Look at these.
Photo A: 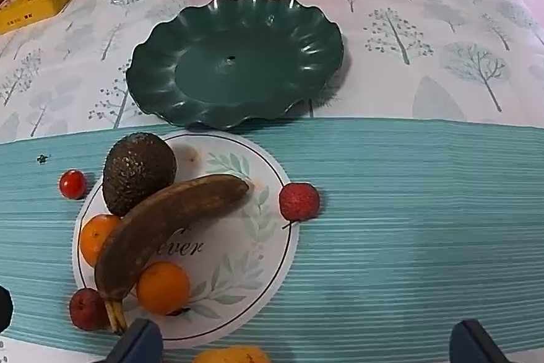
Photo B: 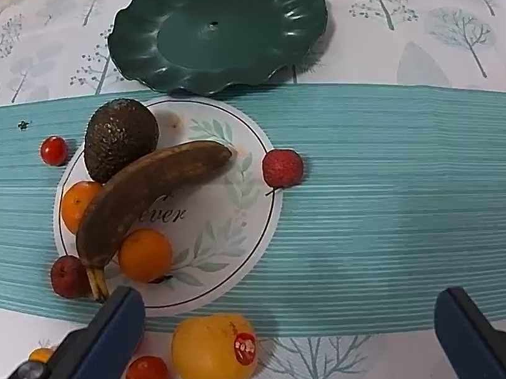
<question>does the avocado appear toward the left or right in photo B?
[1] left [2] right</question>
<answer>1</answer>
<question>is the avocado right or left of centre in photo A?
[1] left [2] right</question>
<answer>1</answer>
